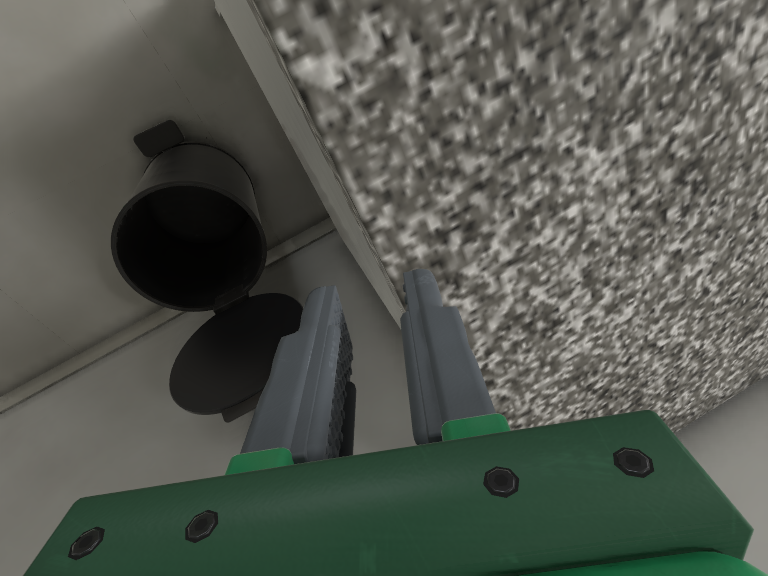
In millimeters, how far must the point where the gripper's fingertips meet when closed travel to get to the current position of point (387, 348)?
531

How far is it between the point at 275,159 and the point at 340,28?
3.061ft

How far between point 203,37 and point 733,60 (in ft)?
3.099

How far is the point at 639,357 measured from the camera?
1.083 feet

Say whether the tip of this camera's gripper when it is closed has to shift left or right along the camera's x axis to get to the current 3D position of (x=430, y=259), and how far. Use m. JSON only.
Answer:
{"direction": "right", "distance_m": 0.027}

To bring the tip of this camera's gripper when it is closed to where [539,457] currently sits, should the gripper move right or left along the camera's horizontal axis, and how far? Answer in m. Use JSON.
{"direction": "right", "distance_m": 0.025}

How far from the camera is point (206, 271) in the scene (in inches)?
35.82

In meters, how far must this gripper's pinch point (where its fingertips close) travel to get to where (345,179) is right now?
0.065

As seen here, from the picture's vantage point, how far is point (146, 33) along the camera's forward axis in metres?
0.830

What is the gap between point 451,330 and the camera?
10.8 centimetres

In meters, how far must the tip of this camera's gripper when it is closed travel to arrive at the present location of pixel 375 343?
0.550

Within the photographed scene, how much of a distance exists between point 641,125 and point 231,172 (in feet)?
2.552

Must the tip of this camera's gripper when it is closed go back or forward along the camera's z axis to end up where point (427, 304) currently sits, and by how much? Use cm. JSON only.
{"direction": "back", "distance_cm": 3.1}

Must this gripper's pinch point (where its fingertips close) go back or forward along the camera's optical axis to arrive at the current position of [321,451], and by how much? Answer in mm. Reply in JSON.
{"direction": "back", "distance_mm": 70}

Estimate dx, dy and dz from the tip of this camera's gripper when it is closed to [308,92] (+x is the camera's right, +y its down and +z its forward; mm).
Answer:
(-27, -85, 8)

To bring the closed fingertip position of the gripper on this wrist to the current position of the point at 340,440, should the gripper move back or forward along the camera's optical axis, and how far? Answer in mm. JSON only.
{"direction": "back", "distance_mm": 42}

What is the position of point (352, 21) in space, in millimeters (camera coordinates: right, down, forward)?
(-12, -100, 155)

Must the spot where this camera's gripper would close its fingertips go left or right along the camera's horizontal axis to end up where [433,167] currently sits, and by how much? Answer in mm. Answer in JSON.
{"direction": "right", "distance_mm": 26}

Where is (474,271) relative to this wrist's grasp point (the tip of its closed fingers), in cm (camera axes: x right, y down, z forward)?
(5.3, -1.8, 7.8)

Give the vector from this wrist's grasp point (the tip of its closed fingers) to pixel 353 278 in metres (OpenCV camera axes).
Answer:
(-0.062, -0.029, 0.722)
